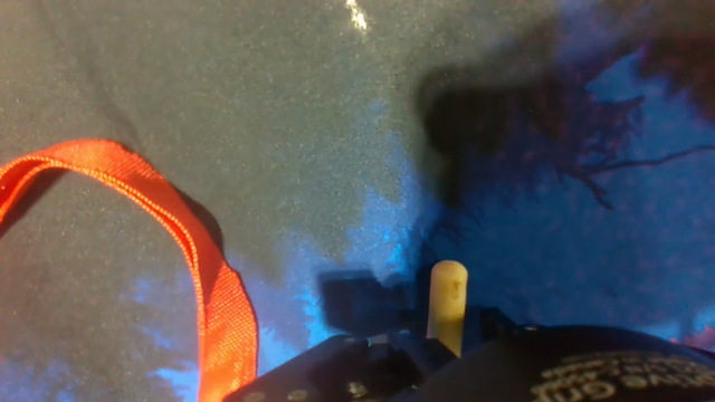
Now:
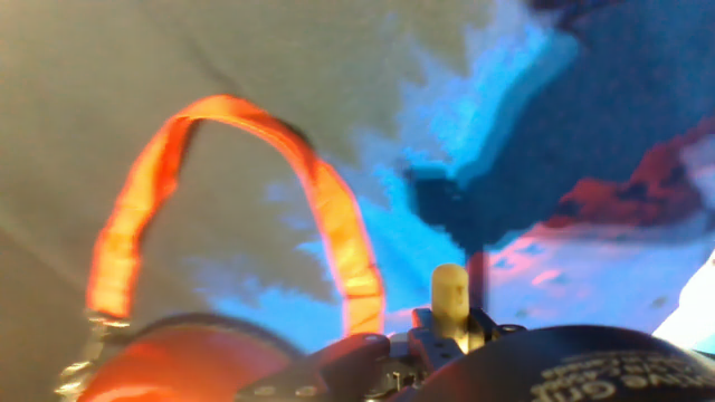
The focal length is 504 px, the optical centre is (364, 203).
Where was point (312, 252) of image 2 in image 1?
[176, 382]
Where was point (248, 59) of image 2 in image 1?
[158, 105]
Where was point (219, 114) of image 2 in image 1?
[91, 168]
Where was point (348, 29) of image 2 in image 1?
[309, 105]
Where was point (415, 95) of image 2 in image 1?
[374, 210]
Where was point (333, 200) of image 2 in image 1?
[228, 321]
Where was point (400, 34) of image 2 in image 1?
[376, 130]
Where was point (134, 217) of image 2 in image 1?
out of view
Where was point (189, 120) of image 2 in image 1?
[43, 166]
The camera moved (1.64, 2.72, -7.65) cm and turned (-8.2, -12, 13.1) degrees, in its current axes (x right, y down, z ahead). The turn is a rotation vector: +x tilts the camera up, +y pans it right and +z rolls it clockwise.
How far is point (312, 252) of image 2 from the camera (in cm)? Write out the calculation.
Same point in image 1: (176, 382)
Lens distortion: small
Without the rotation = (176, 382) rotated by (8.2, 12, -13.1) degrees = (327, 321)
Parallax in y = 321 - 252 = 69 px
Pixels from centre = 321 - 203 = 118 px
Depth = (focal length * move down - pixels from centre * move ahead) / parallax = (504 * 2.72 - 118 * (-7.65)) / 69 = (1370.88 - (-902.7)) / 69 = 2273.58 / 69 = 33.0 cm
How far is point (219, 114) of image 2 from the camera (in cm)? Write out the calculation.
Same point in image 1: (91, 168)
Lens distortion: small
Without the rotation = (91, 168) rotated by (8.2, 12, -13.1) degrees = (204, 148)
Parallax in y = 148 - 114 = 34 px
Pixels from centre = 148 - 203 = -55 px
Depth = (focal length * move down - pixels from centre * move ahead) / parallax = (504 * 2.72 - (-55) * (-7.65)) / 34 = (1370.88 - 420.75) / 34 = 950.13 / 34 = 27.9 cm
